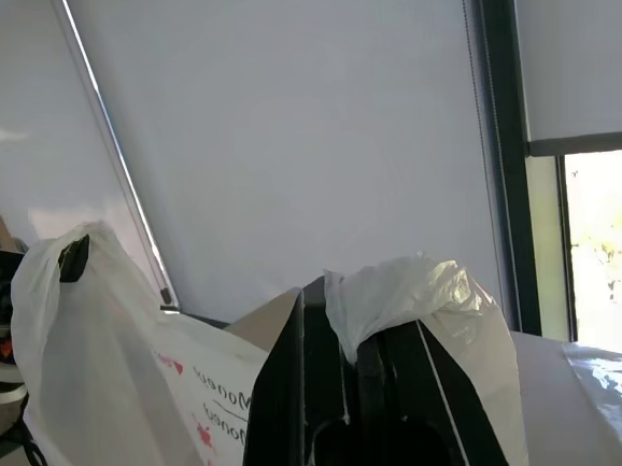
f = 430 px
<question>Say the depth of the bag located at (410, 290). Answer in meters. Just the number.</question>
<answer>0.078</answer>
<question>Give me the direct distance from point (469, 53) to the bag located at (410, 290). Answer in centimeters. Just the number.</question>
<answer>80.3</answer>
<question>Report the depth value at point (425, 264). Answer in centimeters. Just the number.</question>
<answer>8.8</answer>
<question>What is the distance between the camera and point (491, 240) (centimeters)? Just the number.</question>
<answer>86.9</answer>
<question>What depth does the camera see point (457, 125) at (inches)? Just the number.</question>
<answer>32.2</answer>
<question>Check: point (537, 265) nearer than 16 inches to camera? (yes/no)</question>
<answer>No</answer>
